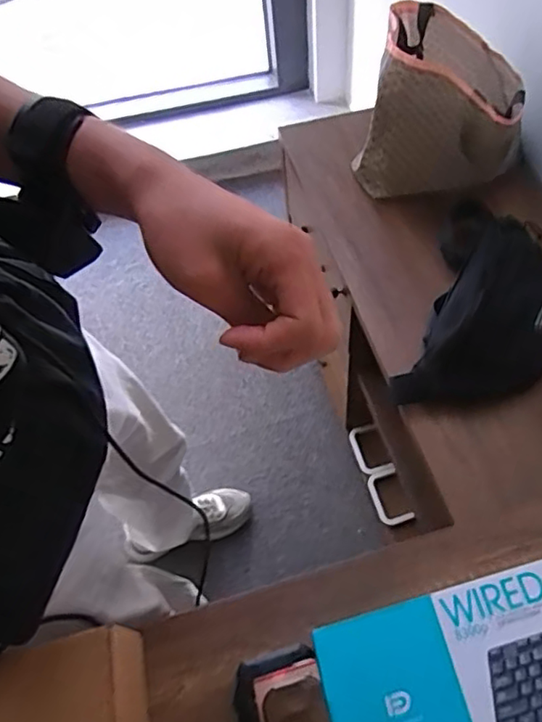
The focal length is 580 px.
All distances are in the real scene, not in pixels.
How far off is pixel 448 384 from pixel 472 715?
39.3 cm

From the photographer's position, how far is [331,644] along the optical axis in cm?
52.1

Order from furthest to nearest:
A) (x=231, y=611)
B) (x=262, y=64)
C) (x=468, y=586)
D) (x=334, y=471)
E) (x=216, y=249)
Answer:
(x=262, y=64)
(x=334, y=471)
(x=231, y=611)
(x=468, y=586)
(x=216, y=249)

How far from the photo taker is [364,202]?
99.4 centimetres

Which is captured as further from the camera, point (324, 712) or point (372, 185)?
point (372, 185)

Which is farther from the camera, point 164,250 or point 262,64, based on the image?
point 262,64

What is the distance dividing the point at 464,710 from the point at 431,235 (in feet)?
2.160

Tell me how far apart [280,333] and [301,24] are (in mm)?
1760

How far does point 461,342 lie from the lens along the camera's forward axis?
75.2cm

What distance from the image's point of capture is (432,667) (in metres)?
0.500

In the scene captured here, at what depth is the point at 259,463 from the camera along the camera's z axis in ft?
4.676

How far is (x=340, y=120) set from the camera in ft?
3.543

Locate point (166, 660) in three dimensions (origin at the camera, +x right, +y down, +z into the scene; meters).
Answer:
(-0.094, 0.279, 0.576)

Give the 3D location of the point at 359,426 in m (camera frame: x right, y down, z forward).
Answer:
(0.203, 0.145, 1.301)

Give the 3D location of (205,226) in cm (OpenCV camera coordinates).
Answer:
(-3.0, -6.5, 27.8)

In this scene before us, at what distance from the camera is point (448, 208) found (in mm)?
912

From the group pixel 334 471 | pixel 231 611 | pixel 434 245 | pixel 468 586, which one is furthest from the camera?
pixel 334 471

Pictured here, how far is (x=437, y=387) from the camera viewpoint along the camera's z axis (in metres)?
0.767

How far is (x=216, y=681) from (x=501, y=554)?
11.70 inches

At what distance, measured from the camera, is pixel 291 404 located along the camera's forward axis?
1.506m

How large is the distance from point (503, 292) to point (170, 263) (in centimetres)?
58.2

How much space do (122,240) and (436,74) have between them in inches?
47.57
